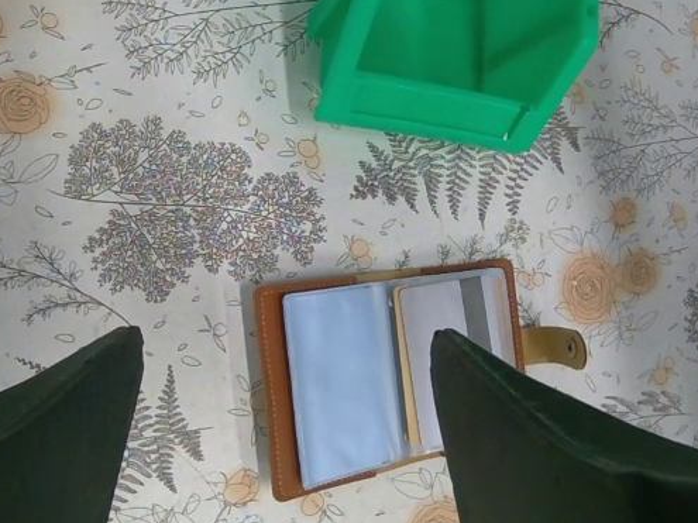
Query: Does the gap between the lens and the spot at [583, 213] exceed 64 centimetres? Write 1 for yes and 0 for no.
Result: 0
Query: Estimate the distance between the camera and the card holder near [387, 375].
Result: ~31.5 centimetres
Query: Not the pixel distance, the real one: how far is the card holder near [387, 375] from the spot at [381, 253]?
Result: ~6.6 centimetres
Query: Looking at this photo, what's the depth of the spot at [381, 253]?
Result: ~33.3 centimetres
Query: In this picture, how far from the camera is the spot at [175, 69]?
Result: ~29.5 centimetres
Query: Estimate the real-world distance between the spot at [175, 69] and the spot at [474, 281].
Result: ~19.1 centimetres
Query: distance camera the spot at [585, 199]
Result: ~38.7 centimetres
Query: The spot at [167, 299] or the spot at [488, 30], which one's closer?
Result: the spot at [167, 299]
